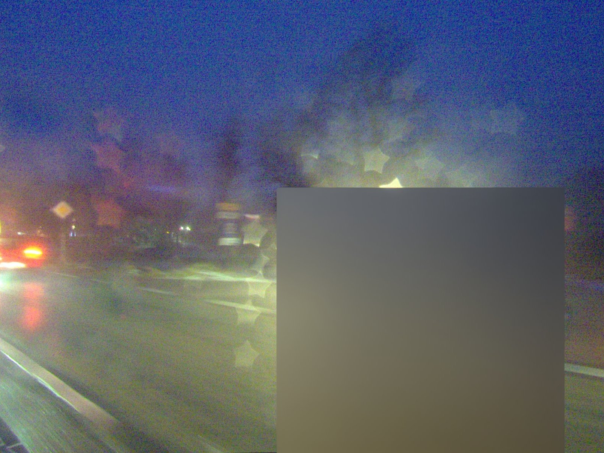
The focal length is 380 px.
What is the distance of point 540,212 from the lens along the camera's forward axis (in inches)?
872

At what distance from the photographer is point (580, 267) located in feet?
68.8

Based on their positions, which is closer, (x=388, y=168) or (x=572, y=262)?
(x=572, y=262)

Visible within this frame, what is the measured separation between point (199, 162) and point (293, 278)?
13.3 meters

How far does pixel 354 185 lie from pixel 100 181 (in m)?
20.5

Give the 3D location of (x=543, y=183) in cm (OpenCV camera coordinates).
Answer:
(1359, -235, 2202)

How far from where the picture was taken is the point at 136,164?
92.8 feet

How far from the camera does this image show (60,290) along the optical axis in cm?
1103

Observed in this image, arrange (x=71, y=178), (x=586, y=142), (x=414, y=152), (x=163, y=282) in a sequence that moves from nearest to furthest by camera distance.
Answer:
(x=163, y=282) < (x=586, y=142) < (x=414, y=152) < (x=71, y=178)

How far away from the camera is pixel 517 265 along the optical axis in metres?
28.4

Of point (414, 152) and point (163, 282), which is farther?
point (414, 152)

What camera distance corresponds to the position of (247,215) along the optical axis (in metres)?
14.0

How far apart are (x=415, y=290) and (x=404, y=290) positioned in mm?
500

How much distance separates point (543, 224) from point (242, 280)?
61.2 feet

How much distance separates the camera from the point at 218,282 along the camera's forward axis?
37.7 feet

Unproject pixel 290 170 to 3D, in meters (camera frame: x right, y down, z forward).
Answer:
(-0.74, -3.47, 23.72)

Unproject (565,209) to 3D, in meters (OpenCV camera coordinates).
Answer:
(14.43, -0.93, 21.50)

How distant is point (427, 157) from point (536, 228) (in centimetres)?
1098

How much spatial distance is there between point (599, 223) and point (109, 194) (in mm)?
30519

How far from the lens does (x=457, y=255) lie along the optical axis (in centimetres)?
1153

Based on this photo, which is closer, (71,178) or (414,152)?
(414,152)

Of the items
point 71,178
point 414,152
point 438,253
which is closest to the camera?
point 438,253

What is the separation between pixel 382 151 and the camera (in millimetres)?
30144
